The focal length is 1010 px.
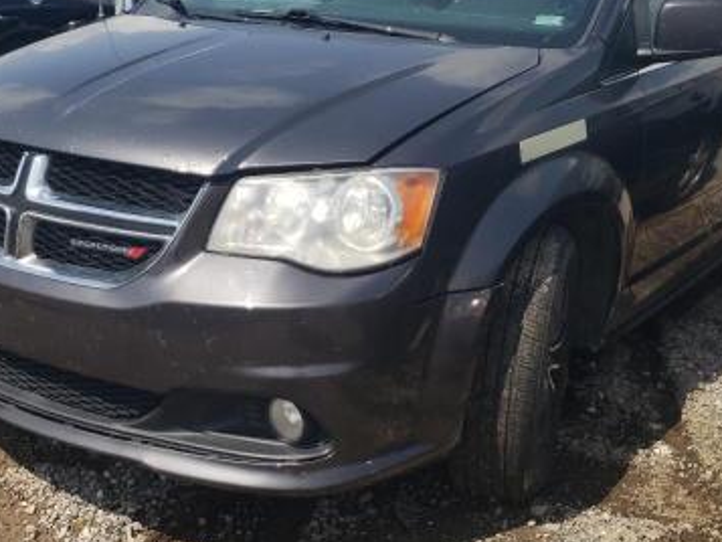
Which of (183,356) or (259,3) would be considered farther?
(259,3)

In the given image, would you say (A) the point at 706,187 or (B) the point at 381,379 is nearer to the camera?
(B) the point at 381,379

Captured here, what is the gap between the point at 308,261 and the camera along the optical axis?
7.16ft

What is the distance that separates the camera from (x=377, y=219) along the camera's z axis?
7.24ft

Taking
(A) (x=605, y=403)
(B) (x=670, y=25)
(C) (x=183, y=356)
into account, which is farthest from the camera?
(A) (x=605, y=403)

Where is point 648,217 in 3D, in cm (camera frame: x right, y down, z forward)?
(88, -17, 313)

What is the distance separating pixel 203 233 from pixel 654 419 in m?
1.90

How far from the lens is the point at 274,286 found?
7.07ft

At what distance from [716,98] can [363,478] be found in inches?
78.9

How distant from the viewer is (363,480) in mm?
2310

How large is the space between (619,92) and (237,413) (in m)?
1.45

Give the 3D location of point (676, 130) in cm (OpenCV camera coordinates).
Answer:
(100, -45, 321)

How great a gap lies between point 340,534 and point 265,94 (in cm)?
117

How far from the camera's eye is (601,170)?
2.77 m

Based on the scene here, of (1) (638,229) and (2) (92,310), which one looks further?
(1) (638,229)

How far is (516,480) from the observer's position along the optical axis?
8.84ft

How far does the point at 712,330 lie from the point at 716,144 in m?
1.00

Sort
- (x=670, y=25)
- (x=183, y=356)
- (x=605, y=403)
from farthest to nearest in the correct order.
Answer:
(x=605, y=403) → (x=670, y=25) → (x=183, y=356)

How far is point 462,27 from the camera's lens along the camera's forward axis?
295 cm

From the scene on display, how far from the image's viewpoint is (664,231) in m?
3.30

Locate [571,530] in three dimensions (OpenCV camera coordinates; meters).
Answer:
(0.56, 0.69, 2.77)

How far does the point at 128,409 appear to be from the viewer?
2.40 metres

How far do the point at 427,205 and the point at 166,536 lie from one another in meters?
1.14
